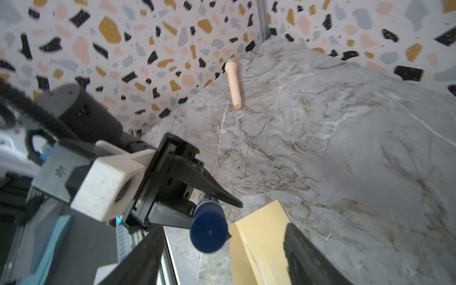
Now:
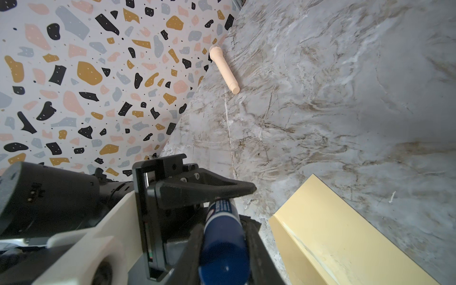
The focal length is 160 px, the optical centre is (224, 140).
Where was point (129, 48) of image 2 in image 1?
[156, 27]
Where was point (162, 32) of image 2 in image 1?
[191, 28]
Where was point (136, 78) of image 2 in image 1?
[152, 55]
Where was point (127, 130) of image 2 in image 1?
[123, 97]
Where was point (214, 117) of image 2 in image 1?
[211, 120]
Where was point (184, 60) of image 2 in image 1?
[200, 59]
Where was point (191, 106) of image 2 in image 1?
[192, 101]
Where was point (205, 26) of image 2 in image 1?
[230, 40]
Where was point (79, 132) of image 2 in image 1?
[76, 78]
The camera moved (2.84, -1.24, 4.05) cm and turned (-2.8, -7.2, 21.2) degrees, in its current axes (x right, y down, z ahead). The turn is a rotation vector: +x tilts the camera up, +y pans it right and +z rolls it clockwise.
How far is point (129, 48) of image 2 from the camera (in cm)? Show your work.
Match in image 1: (156, 27)
Lens distortion: small, but non-square pixels can throw off triangulation
Depth ≈ 53.3 cm
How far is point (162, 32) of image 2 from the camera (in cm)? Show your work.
Match in image 1: (191, 28)
Lens distortion: small, but non-square pixels can throw off triangulation
Depth ≈ 56.8 cm
